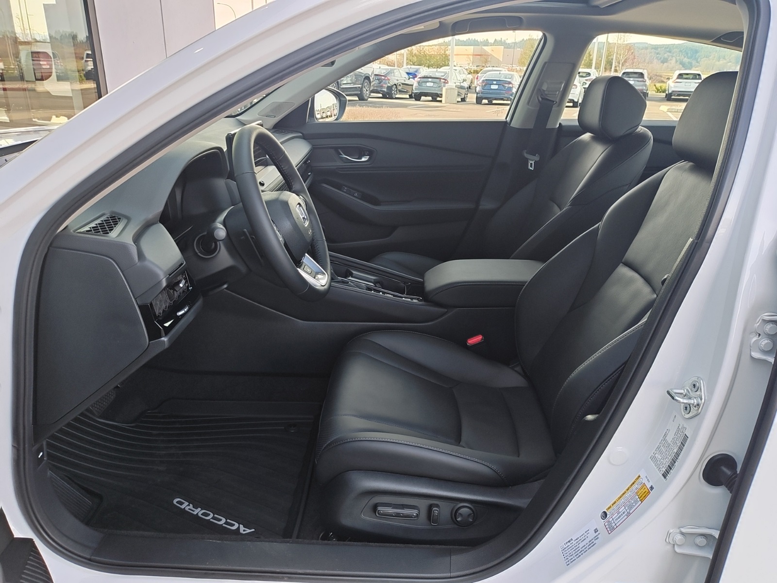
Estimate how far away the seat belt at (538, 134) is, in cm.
200.7
